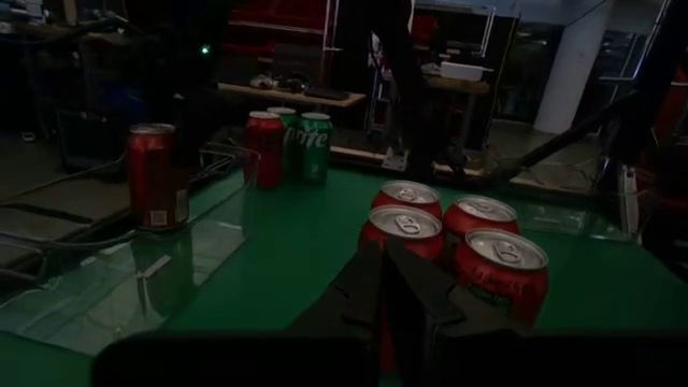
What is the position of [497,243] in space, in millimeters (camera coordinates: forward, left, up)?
(247, -107, -33)

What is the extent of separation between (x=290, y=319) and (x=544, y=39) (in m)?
4.629

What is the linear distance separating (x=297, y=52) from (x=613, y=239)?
3.195 meters

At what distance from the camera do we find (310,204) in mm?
570

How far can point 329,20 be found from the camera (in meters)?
3.341

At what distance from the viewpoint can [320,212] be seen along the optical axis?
54.9 centimetres

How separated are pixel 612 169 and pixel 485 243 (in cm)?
60.1

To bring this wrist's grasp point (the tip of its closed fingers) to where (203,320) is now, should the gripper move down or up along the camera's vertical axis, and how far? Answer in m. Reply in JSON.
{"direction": "down", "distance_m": 0.093}

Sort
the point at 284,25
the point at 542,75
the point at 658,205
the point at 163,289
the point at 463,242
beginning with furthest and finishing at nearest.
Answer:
the point at 542,75
the point at 284,25
the point at 658,205
the point at 163,289
the point at 463,242

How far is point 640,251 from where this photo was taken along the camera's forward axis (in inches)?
21.86

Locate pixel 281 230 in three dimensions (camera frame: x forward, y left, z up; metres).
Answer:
(0.479, 0.090, -0.047)

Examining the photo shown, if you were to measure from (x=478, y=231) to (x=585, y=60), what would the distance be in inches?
182.62

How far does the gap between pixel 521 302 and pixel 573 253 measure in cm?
37.9

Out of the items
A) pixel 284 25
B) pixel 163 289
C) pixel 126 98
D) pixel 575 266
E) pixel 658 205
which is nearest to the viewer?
pixel 163 289

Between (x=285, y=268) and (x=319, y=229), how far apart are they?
0.349ft

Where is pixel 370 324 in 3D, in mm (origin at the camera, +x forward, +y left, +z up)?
(59, -4, -21)

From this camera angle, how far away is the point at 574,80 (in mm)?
3913

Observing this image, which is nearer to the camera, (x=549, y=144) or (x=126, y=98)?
(x=549, y=144)

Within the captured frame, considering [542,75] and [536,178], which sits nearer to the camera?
[536,178]

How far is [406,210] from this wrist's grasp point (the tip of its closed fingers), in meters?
0.178

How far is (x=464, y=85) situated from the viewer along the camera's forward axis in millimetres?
2532

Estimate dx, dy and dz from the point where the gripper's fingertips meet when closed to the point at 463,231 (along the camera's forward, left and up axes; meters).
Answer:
(0.178, -0.087, -0.010)

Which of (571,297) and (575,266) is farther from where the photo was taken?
(575,266)

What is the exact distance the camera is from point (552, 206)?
0.687 metres

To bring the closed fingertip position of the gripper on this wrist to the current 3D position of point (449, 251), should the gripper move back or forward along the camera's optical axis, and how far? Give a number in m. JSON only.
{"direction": "forward", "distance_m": 0.178}

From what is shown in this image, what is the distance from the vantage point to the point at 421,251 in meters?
0.244

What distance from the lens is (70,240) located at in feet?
1.230
